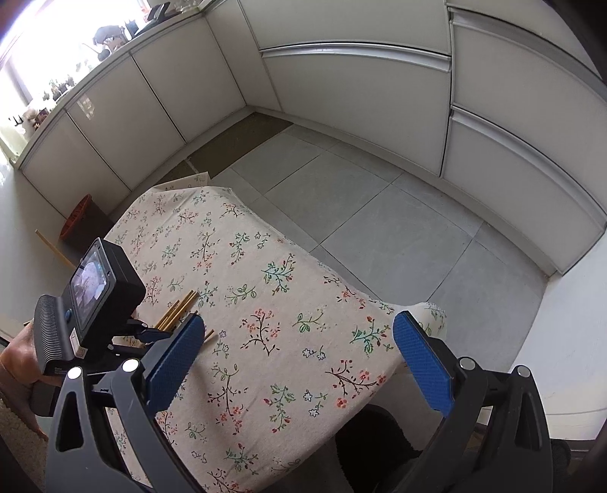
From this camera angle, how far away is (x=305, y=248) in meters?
0.62

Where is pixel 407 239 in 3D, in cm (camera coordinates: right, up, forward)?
(27.6, 2.9, 55.2)

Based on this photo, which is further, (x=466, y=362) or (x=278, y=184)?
(x=278, y=184)

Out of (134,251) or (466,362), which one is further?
(134,251)

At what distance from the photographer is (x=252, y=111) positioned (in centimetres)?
120.9

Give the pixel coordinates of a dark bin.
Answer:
(76, 220)

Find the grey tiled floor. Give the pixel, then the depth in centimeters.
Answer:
(360, 197), 66.2 centimeters

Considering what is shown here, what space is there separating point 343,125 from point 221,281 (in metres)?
0.66

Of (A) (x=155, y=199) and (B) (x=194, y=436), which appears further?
(A) (x=155, y=199)

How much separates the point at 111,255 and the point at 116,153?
114.3 cm

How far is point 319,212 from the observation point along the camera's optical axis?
0.68 metres

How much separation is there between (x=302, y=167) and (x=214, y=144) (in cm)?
64.6

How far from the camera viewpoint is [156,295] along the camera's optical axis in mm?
328

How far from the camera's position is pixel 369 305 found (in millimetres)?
245

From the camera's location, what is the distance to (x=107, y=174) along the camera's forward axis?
0.86 metres

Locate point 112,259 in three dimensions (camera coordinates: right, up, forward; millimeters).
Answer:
(-147, -7, 141)

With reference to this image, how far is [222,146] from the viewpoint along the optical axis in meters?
1.09

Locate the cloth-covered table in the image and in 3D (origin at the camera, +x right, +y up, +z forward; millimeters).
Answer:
(265, 303), at (-40, -63, 272)

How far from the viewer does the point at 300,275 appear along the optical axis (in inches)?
10.96

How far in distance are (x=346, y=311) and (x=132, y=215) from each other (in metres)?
0.55
